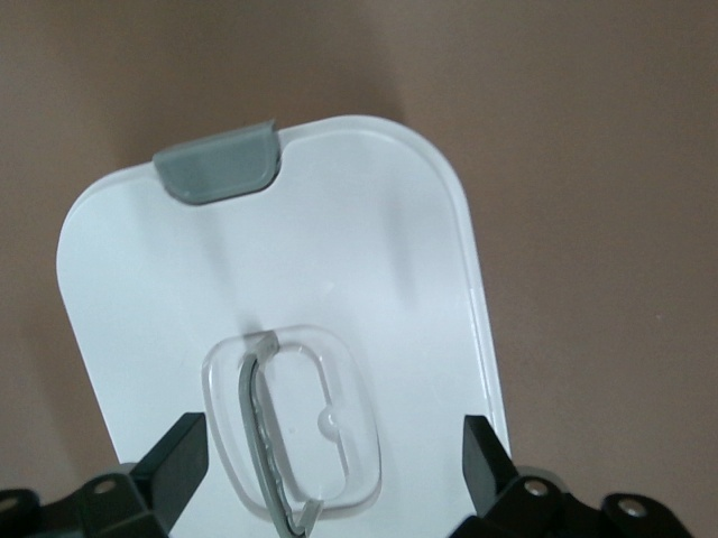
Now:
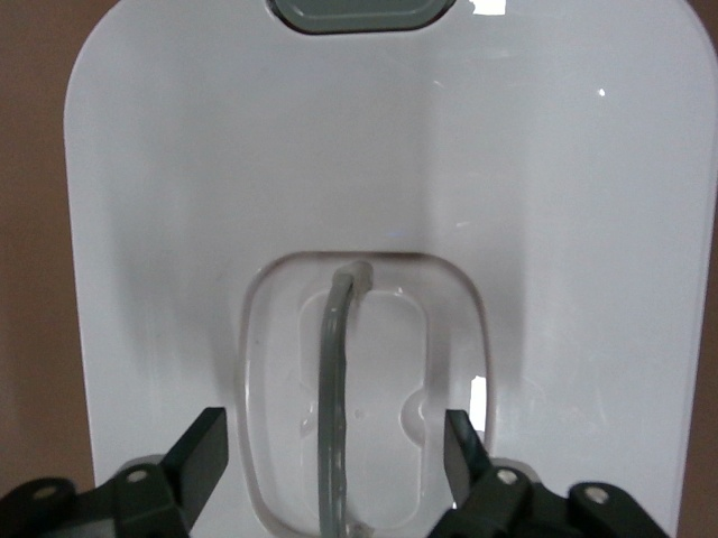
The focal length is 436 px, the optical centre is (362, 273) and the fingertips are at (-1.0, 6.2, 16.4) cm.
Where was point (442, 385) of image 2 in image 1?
[339, 402]
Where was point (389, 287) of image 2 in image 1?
[291, 348]
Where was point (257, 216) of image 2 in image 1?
[197, 321]
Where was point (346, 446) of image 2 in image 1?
[287, 452]
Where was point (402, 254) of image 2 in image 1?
[292, 327]
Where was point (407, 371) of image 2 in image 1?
[315, 398]
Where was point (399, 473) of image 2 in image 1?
[327, 463]
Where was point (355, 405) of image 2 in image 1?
[287, 425]
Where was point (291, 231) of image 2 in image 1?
[220, 326]
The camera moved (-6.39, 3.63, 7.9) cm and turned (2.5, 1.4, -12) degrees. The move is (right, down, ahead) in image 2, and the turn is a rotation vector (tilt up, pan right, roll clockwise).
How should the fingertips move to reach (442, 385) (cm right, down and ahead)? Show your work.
In image 1: (339, 402)
Lens distortion: small
Corrected for the turn = (339, 402) rotated by (-2.5, -1.4, 12) degrees = (299, 414)
Shift in x = 299 - 442 = -143 px
Pixels from centre = 299 - 362 = -63 px
Depth = (focal length × move right - pixels from centre × move ahead) / shift = (436 × (-6.39) - (-63) × 7.9) / (-143) = (-2786.04 - (-497.7)) / (-143) = -2288.34 / (-143) = 16.0 cm
Right of the camera = (x - centre x) × depth / focal length = (442 - 362) × 16.0 / 436 = 2.9 cm
Down from the camera = (y - centre y) × depth / focal length = (385 - 273) × 16.0 / 436 = 4.1 cm
From the fingertips = (right, down, depth) - fingertips = (2.9, 4.1, 16.0) - (-1.0, 6.2, 16.4) = (3.9, -2.1, -0.4) cm
Between the fingers? no
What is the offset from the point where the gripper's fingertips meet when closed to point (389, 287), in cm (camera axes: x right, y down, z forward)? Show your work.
In image 1: (291, 348)
Lens distortion: small
Corrected for the turn = (291, 348) rotated by (-2.5, -1.4, 12) degrees = (263, 350)
Shift in x = 263 - 389 = -126 px
Pixels from centre = 263 - 362 = -99 px
Depth = (focal length × move right - pixels from centre × move ahead) / shift = (436 × (-6.39) - (-99) × 7.9) / (-126) = (-2786.04 - (-782.1)) / (-126) = -2003.94 / (-126) = 15.9 cm
Right of the camera = (x - centre x) × depth / focal length = (389 - 362) × 15.9 / 436 = 1.0 cm
Down from the camera = (y - centre y) × depth / focal length = (287 - 273) × 15.9 / 436 = 0.5 cm
From the fingertips = (right, down, depth) - fingertips = (1.0, 0.5, 15.9) - (-1.0, 6.2, 16.4) = (2.0, -5.7, -0.5) cm
Between the fingers? no
